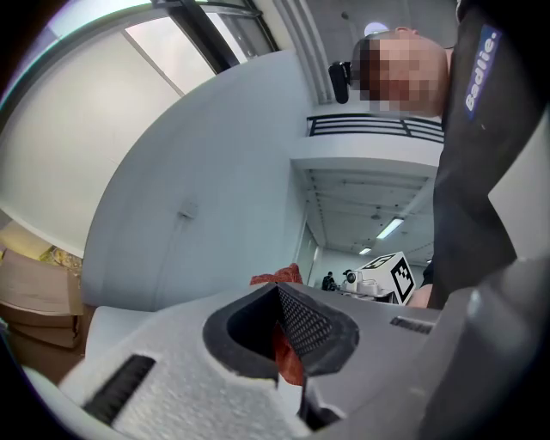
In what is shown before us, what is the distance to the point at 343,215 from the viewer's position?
8.774 feet

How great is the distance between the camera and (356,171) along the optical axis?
1.53 m

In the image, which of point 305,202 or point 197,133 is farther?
point 305,202

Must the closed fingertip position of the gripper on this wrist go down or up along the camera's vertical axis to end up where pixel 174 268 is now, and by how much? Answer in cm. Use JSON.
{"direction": "down", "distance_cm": 18.7}

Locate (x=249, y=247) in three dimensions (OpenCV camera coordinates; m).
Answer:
(-0.209, 0.233, 1.026)

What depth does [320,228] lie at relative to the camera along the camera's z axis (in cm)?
351.6

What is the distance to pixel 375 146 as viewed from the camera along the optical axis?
3.612ft

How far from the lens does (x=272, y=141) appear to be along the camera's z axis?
114.3 centimetres

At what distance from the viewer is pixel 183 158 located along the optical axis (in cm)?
50.4

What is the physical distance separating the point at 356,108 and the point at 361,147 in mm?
1603

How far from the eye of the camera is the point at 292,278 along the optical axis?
165 mm

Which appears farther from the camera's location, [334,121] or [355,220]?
[355,220]

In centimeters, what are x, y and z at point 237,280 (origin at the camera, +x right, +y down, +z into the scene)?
(-29.0, 47.2, 92.0)

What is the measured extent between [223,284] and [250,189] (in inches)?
27.95

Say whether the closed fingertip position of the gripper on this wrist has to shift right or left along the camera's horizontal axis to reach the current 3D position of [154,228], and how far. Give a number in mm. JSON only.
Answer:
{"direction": "left", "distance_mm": 520}

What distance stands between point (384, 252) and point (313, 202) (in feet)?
12.06

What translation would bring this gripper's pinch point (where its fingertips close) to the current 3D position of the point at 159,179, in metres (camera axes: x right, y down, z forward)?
(-0.496, -0.223, 0.316)

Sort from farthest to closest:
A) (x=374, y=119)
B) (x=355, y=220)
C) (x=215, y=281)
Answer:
(x=355, y=220) > (x=374, y=119) > (x=215, y=281)

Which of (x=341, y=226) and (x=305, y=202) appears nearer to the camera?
(x=305, y=202)

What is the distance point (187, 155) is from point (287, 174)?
114.7 centimetres

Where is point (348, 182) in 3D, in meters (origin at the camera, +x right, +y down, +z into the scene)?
(1.109, -0.558, 1.781)

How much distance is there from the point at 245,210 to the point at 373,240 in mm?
3846

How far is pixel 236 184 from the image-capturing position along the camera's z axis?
833 mm

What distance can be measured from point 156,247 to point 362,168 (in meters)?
1.83

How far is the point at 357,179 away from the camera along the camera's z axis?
164.8 cm

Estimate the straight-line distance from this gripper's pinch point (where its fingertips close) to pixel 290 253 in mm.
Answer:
1800

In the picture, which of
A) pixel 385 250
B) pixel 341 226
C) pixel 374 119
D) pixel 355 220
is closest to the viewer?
pixel 374 119
